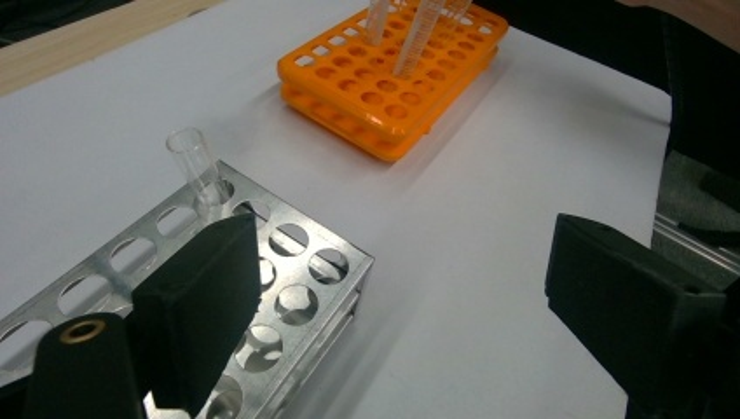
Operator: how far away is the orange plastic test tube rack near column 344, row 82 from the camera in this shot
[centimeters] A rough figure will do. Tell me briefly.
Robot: Roughly 30 cm.
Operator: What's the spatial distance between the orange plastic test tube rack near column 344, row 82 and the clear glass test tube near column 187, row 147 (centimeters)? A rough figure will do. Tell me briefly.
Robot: 17 cm or so.
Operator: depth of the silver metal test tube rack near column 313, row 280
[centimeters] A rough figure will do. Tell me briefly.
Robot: I'd say 17 cm.
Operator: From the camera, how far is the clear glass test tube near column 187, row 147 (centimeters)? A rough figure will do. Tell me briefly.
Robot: Approximately 16 cm.
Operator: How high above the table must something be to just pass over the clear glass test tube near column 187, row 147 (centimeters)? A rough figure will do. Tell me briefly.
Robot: Its top is 11 cm up.
